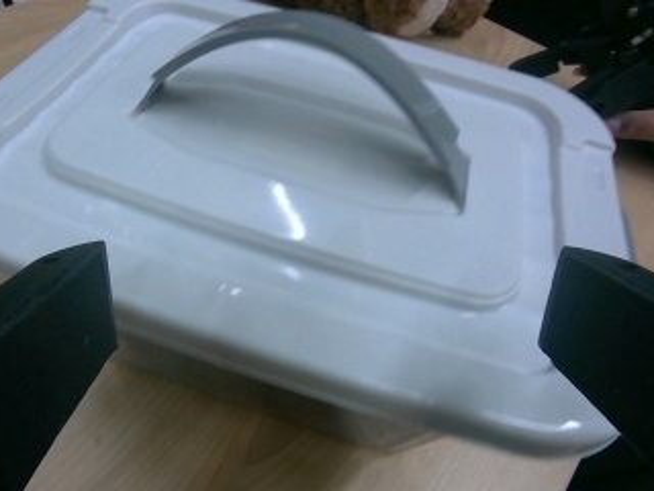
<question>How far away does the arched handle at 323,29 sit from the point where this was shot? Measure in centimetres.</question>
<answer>Estimated at 14.0 centimetres.</answer>
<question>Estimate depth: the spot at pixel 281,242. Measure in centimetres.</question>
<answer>About 14.3 centimetres.</answer>
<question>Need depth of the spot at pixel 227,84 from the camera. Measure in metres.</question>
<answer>About 0.183 metres.</answer>
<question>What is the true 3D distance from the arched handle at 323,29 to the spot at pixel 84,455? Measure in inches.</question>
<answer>It comes to 8.6 inches.</answer>
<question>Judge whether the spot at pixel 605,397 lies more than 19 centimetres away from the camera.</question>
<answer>No</answer>
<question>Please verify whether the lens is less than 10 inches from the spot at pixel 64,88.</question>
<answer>Yes</answer>
